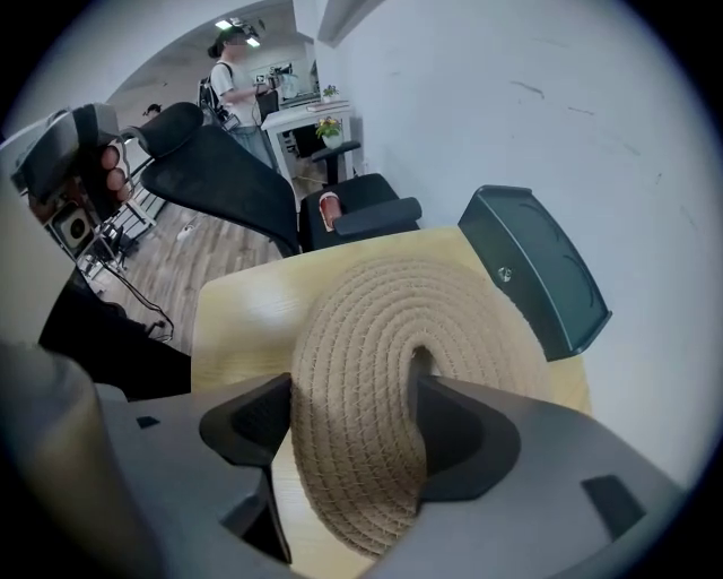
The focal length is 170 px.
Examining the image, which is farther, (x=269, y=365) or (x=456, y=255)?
(x=456, y=255)

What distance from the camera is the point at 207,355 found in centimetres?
18.7

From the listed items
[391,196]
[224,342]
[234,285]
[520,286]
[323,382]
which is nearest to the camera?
[323,382]

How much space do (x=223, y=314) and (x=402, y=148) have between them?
0.804m

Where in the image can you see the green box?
(536,265)

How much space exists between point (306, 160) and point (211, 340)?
229.7 centimetres

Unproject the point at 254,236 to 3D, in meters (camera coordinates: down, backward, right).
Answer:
(-0.444, -1.264, -0.889)

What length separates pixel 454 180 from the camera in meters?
0.388

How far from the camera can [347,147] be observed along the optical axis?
64.4 cm

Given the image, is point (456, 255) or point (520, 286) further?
point (456, 255)

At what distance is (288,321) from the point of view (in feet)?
0.663

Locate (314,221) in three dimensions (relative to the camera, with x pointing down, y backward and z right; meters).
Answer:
(-0.306, -0.715, -0.208)

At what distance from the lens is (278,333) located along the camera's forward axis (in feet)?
0.646

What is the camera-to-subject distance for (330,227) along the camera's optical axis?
0.667 metres

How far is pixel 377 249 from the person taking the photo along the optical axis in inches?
9.68

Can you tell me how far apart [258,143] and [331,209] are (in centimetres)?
80.7

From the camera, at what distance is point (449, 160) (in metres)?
0.376
